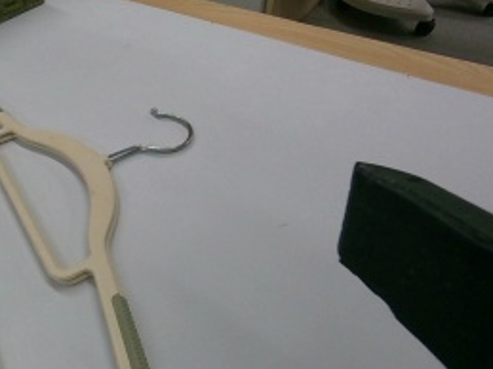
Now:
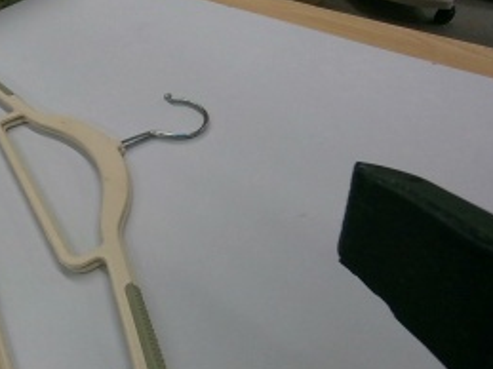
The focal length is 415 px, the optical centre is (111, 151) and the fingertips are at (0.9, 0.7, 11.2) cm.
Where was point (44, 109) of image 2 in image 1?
[33, 125]
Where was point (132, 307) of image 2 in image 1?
[118, 317]
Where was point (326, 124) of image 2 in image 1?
[308, 135]
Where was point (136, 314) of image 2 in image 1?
[122, 324]
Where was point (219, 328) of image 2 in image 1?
[206, 335]
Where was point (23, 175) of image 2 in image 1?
[12, 191]
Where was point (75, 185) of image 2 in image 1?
[63, 199]
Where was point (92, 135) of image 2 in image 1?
[79, 150]
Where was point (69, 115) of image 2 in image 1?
[57, 130]
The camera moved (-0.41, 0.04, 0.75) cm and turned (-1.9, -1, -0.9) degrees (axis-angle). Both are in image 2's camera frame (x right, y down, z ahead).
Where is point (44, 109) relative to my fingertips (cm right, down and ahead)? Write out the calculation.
Match in image 1: (33, 125)
Lens distortion: small
With the camera's turn undone = (33, 125) rotated by (1.9, 1, 0.9) degrees = (41, 110)
Disparity in x = 41 − 44 = -3 px, too small to triangulate
Estimated depth ≈ 34.8 cm
Right of the camera = (x − centre x) × depth ÷ focal length = (44 − 111) × 34.8 ÷ 415 = -5.6 cm
Down from the camera = (y − centre y) × depth ÷ focal length = (109 − 151) × 34.8 ÷ 415 = -3.5 cm
Offset = (right, down, depth) − fingertips = (-5.6, -3.5, 34.8) − (0.9, 0.7, 11.2) = (-6.5, -4.2, 23.6) cm
Between the fingers? no
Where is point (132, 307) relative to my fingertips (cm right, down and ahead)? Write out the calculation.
Match in image 1: (118, 317)
Lens distortion: small
With the camera's turn undone = (118, 317) rotated by (1.9, 1, 0.9) degrees = (123, 301)
Disparity in x = 123 − 132 = -9 px, too small to triangulate
Estimated depth ≈ 20.8 cm
Right of the camera = (x − centre x) × depth ÷ focal length = (132 − 111) × 20.8 ÷ 415 = 1.1 cm
Down from the camera = (y − centre y) × depth ÷ focal length = (307 − 151) × 20.8 ÷ 415 = 7.8 cm
Offset = (right, down, depth) − fingertips = (1.1, 7.8, 20.8) − (0.9, 0.7, 11.2) = (0.2, 7.1, 9.6) cm
Between the fingers? no
